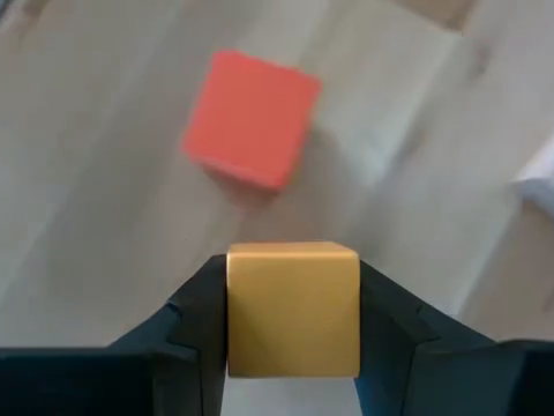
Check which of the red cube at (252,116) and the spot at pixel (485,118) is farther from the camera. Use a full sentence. Of the red cube at (252,116) and the spot at pixel (485,118), the one with the larger depth is the spot at pixel (485,118).
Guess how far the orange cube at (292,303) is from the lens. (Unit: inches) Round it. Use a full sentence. The orange cube at (292,303) is at a depth of 3in.
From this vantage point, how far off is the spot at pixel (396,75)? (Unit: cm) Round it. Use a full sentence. Measured from the camera, the spot at pixel (396,75) is 13cm away.
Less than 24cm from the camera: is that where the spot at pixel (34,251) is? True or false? true
